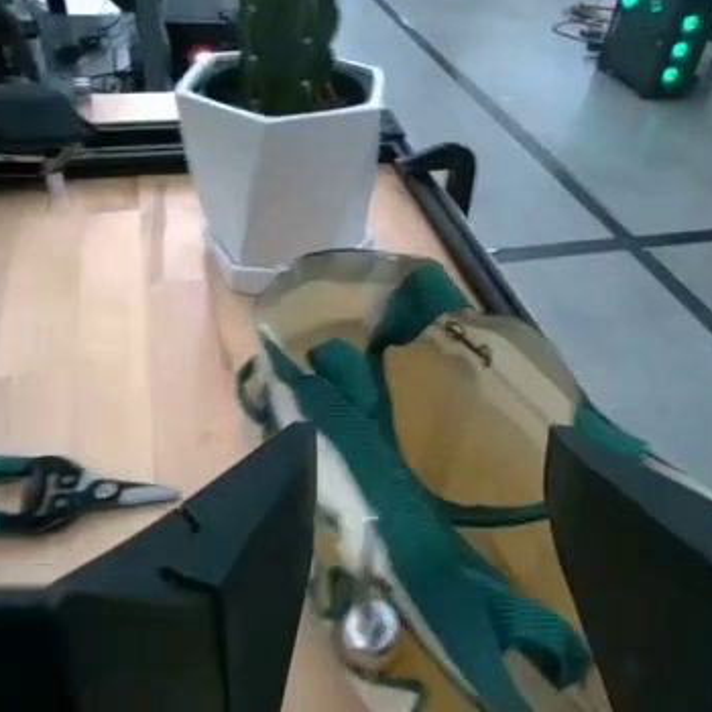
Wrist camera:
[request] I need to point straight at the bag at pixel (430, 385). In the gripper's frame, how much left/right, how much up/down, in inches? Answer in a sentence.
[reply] It's 0.5in right and 2.5in down in the gripper's frame.
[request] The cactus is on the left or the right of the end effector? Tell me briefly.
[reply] Left for the cactus.
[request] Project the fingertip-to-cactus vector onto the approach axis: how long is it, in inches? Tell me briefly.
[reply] 13.8in from the fingertips.
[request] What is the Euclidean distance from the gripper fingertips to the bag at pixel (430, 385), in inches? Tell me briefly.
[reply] About 7.2in from the bag.
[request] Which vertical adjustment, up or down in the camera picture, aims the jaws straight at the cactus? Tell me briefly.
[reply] Direction: up.
